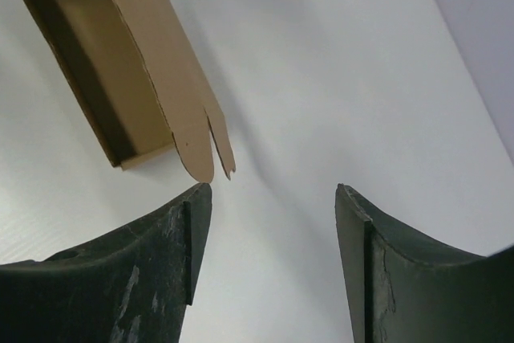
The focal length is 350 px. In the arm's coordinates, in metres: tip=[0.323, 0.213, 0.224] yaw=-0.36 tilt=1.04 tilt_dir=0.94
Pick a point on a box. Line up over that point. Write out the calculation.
Box: at (91, 85)
Spot straight below the gripper: (190, 189)
Offset right in the picture ≈ -0.092 m
Offset up in the picture ≈ 0.094 m
Picture right, in the arm's axes = (cos(yaw), sin(yaw)) = (cos(-0.36), sin(-0.36)) = (0.936, -0.352)
Picture up, in the arm's axes = (-sin(yaw), cos(yaw)) = (0.352, 0.936)
Move = offset right × picture right + offset up × picture up = -0.092 × (0.936, -0.352) + 0.094 × (0.352, 0.936) = (-0.053, 0.120) m
New position = tip + move = (0.323, 0.213) + (-0.053, 0.120) = (0.270, 0.333) m
Distance to move = √((-0.053)² + 0.120²) = 0.131 m
Lined up before the move (within 0.02 m)? 0.131 ≥ 0.02, so no
